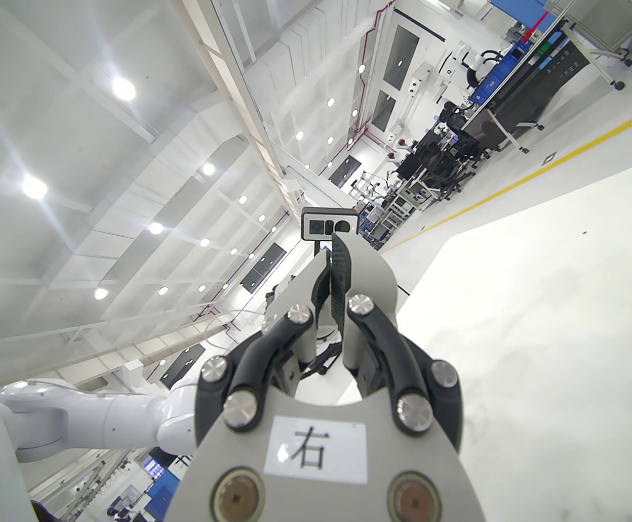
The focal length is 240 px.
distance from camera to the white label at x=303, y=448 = 5.2 cm
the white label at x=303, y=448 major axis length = 2.2 cm
